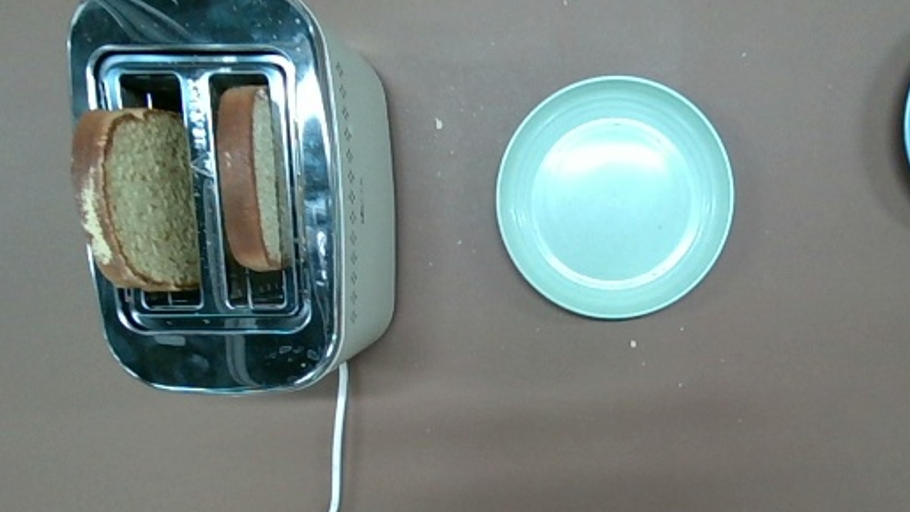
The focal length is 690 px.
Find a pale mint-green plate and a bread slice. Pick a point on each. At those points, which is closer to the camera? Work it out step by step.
Pale mint-green plate: pixel (615, 193), depth: about 58.5 cm
Bread slice: pixel (129, 152), depth: about 38.0 cm
Depths: 38.0 < 58.5
Closer: bread slice
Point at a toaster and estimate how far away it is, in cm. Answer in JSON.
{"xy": [165, 41], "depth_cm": 39.1}
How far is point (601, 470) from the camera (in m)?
0.639
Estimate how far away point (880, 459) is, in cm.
64.5
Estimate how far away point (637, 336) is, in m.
0.616
